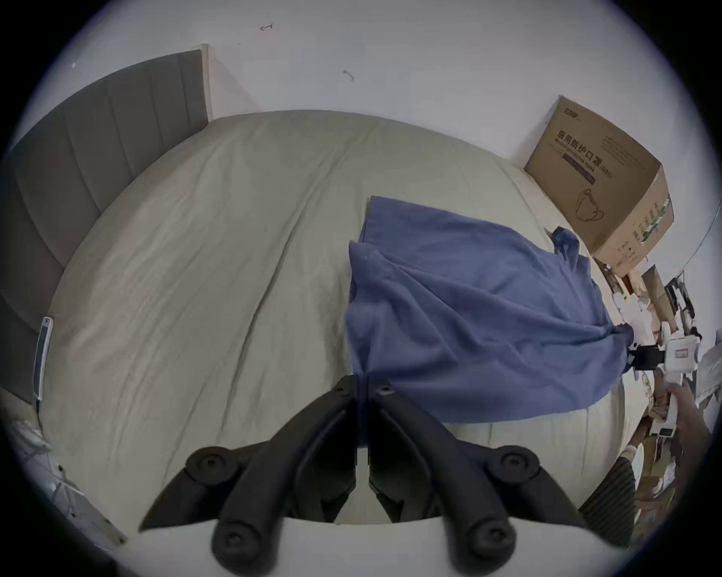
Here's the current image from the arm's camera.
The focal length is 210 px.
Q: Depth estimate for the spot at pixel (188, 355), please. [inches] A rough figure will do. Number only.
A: 6
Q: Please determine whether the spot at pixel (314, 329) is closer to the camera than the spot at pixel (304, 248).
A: yes
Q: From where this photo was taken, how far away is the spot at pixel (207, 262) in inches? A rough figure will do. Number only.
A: 8
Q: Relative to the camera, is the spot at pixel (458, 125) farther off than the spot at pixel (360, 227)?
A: yes
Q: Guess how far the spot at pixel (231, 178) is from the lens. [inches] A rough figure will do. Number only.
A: 12
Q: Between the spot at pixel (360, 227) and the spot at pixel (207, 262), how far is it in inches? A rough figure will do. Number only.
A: 8
